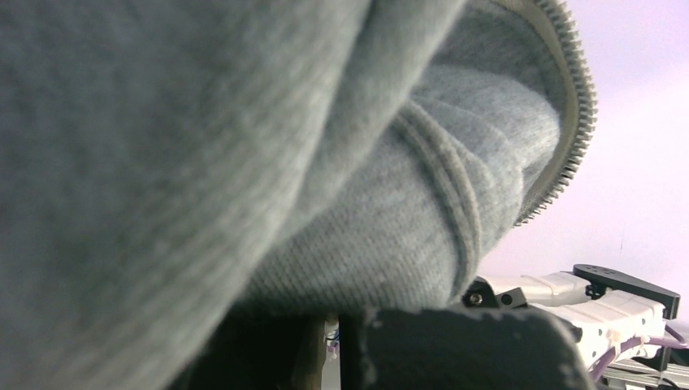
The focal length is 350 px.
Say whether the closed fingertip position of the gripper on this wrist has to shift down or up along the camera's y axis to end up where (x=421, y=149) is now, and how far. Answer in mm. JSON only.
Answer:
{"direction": "up", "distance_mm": 27}

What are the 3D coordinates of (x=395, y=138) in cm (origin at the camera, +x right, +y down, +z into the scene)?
(1.1, -1.3, 7.4)

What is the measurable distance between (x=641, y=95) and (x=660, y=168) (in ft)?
0.521

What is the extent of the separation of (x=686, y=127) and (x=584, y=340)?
1.898ft

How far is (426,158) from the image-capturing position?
7.3 centimetres

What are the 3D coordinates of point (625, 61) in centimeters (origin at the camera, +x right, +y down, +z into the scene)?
(49.6, -24.2, 60.9)

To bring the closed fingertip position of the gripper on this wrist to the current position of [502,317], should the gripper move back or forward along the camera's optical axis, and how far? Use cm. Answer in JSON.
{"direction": "back", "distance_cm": 11.5}

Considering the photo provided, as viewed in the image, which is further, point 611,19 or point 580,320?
point 611,19

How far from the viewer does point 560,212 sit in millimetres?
743

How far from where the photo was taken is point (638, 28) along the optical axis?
590 mm

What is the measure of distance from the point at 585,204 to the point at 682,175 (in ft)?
0.565

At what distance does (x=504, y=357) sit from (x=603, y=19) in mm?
780

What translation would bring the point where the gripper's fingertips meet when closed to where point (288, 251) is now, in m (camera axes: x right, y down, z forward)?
(-0.005, -0.007, -0.085)

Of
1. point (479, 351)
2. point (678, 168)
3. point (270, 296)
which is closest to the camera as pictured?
point (479, 351)

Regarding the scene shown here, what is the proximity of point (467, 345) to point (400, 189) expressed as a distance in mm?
42

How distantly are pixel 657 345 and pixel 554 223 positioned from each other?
0.385m

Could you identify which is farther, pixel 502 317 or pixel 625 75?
pixel 625 75

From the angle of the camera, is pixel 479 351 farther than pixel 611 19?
No

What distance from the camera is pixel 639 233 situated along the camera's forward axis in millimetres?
733

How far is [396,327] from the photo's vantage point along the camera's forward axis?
1.30 inches

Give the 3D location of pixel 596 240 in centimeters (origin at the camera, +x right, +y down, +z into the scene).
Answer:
(55.1, 8.8, 75.4)

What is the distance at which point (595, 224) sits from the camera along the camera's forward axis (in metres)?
0.742

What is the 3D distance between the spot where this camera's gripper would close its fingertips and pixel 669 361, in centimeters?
49.8

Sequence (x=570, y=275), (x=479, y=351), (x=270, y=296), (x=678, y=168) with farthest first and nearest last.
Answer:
1. (x=678, y=168)
2. (x=570, y=275)
3. (x=270, y=296)
4. (x=479, y=351)

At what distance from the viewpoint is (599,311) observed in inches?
15.38

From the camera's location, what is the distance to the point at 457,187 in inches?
2.90

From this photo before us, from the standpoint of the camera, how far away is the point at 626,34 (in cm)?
59.6
